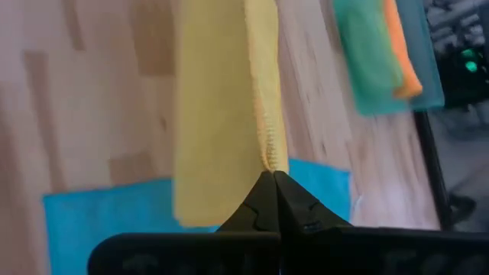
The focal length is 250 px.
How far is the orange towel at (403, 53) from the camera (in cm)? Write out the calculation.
True size ≈ 15.9 cm
Opposite edges: (399, 16), (409, 97)
Apparent size = √((409 − 399)² + (97 − 16)²) = 82 px
Distance = focal length × true size ÷ apparent size = 250 × 15.9 ÷ 82 = 48.5 cm
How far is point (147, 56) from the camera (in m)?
0.253
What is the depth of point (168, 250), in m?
0.035
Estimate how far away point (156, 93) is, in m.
0.252
